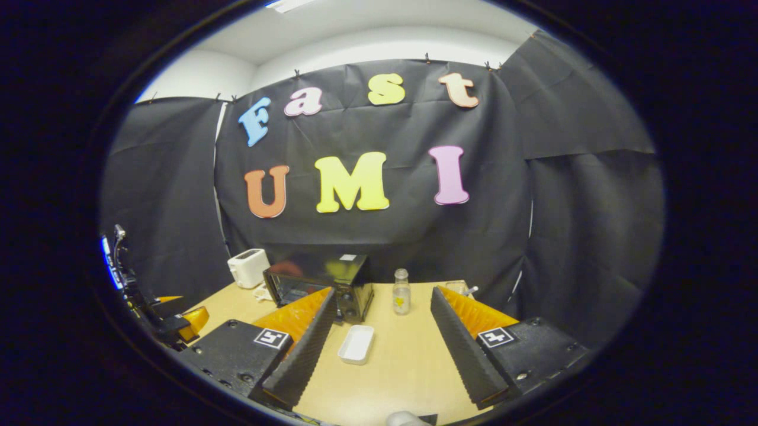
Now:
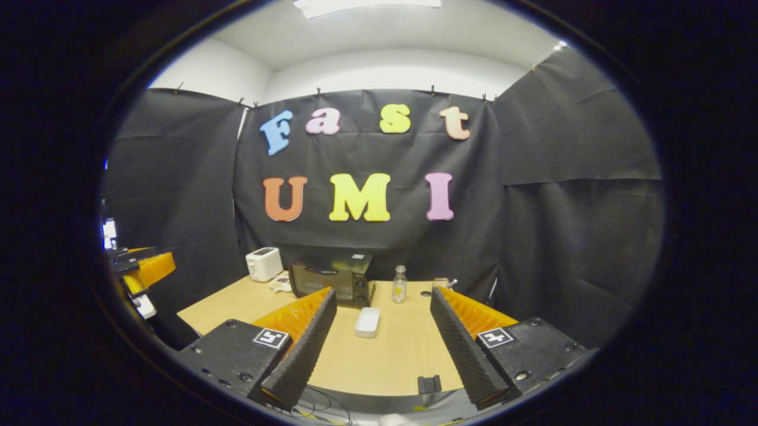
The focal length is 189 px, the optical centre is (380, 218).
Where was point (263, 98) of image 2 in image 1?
[245, 92]
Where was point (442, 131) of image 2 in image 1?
[444, 98]
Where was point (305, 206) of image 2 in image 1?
[290, 198]
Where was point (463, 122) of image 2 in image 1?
[468, 89]
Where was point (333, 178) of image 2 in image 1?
[318, 163]
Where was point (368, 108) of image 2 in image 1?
[353, 82]
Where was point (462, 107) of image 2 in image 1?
[464, 74]
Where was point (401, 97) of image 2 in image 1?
[391, 67]
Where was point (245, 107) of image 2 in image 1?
[223, 102]
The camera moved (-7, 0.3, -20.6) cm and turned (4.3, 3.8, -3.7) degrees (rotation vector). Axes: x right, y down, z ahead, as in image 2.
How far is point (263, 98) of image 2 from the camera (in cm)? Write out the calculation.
Same point in image 1: (245, 92)
Lens distortion: too large to triangulate
Estimated depth ≈ 103.8 cm
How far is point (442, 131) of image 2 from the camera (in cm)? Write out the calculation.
Same point in image 1: (444, 98)
Lens distortion: too large to triangulate
Estimated depth ≈ 102.1 cm
